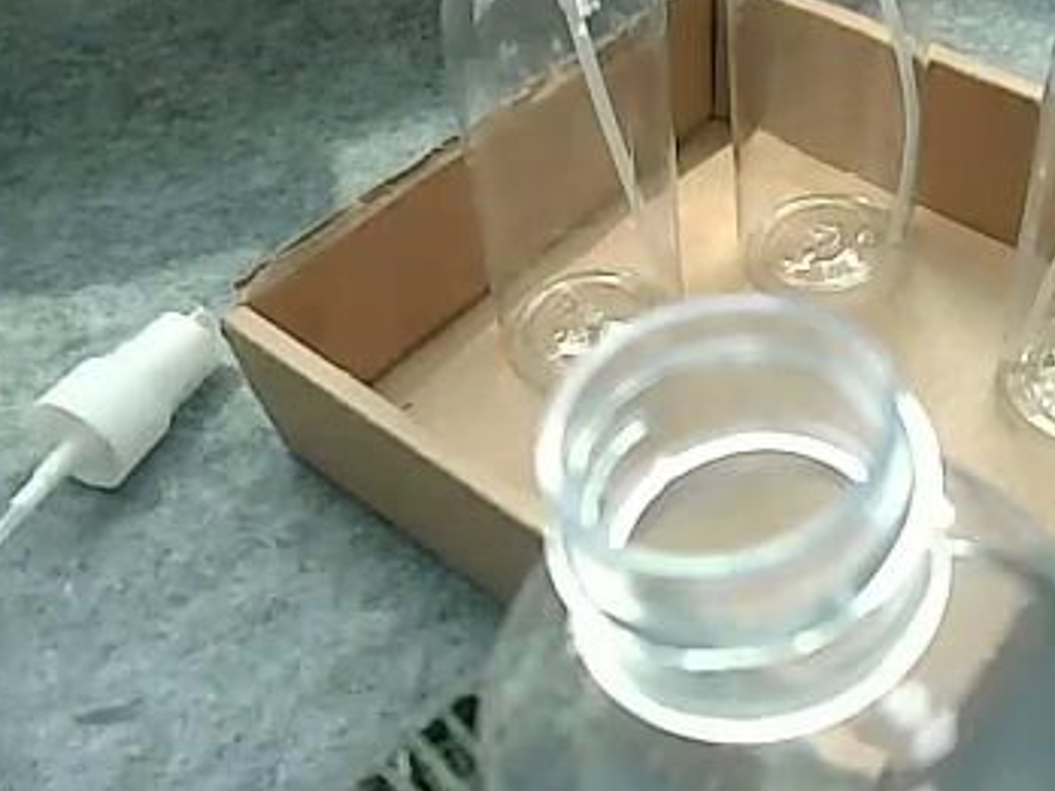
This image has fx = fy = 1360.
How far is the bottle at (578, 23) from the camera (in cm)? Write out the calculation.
Actual size ≈ 3.9 cm
Edge pixels: (444, 33), (664, 17)
Size in the image = √((664 - 444)² + (33 - 17)²) = 221 px
Depth = focal length · actual size / size in the image = 1360 · 3.9 / 221 = 24.0 cm
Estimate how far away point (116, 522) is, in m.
0.284
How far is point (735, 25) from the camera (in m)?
0.273
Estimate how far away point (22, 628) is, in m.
0.267
